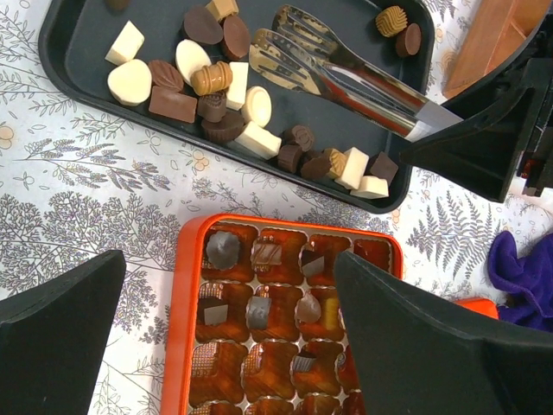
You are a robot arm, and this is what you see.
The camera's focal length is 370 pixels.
Which way, and how far, should the hand shift sideways to be centered on the black tray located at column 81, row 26, in millimetres? No need to be exact. Just about 116mm left.
Q: how far are the fingertips from the orange box located at column 250, row 347, in millimetres? No need to be exact. The orange box located at column 250, row 347 is 150mm away.
What's the horizontal offset of the chocolate located at column 173, row 105 from the tool tip in this view, in millimetres? No need to be exact. Just about 46mm left.
How far ahead of your fingertips is the black tray, counting only the way the gripper faces, in millimetres? No need to be exact. Approximately 208mm.
What forward distance along the gripper's axis separates the fingertips from the chocolate located at column 173, row 105, in millimetres? No need to be exact. 167mm in the pointing direction.
